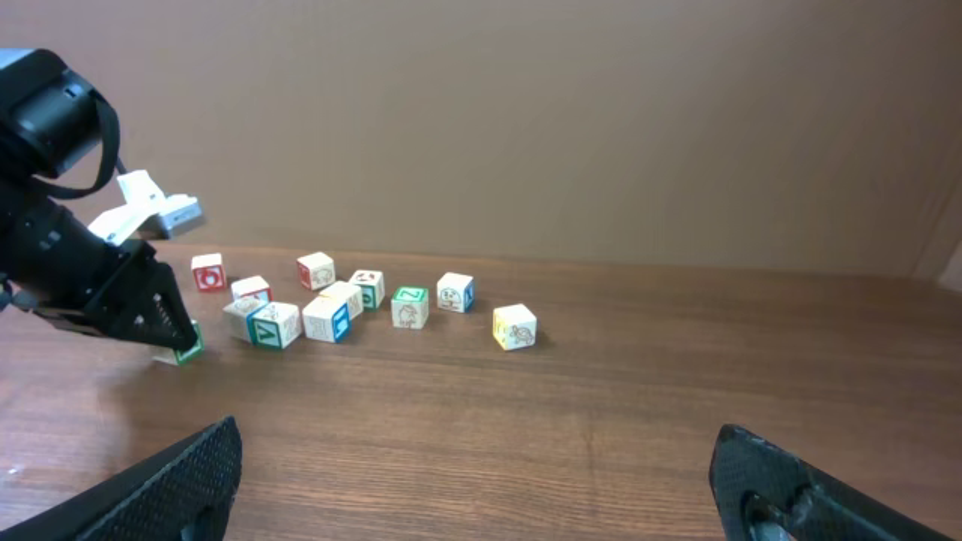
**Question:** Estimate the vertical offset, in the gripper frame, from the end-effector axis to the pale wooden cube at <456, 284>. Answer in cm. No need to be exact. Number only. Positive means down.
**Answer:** 15

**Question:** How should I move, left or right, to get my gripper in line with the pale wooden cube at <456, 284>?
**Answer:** left

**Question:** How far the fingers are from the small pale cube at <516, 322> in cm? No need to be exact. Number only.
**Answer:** 35

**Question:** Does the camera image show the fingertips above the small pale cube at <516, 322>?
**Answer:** no

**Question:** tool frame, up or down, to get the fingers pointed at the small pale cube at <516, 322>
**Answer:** down

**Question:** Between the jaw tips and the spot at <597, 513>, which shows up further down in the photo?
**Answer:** the spot at <597, 513>

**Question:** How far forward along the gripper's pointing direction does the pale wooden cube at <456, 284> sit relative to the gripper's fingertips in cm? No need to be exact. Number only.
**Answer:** 38

